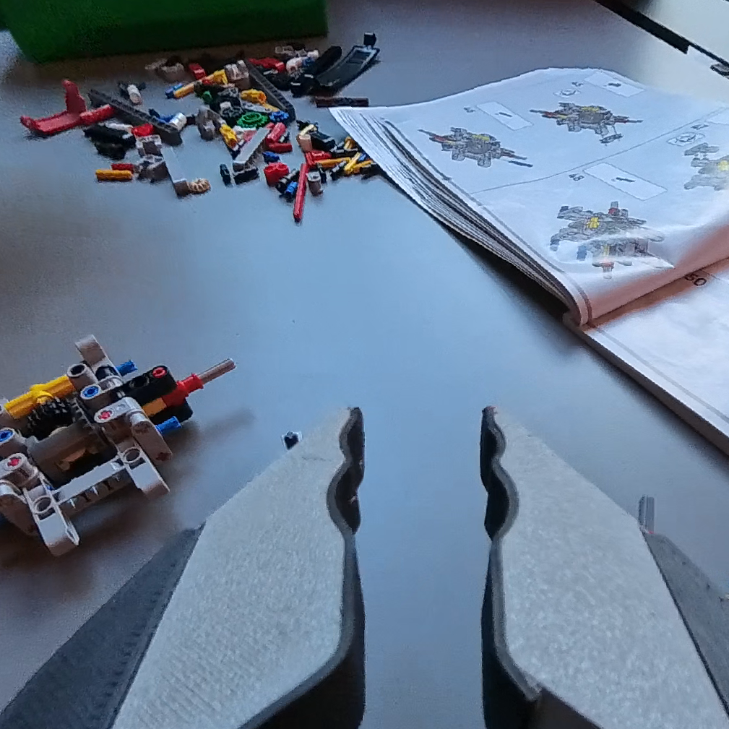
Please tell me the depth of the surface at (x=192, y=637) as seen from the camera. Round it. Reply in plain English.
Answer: I'd say 7 cm.
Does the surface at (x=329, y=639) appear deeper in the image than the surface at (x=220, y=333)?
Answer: No.
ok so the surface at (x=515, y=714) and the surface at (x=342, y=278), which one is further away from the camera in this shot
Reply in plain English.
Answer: The more distant is the surface at (x=342, y=278).
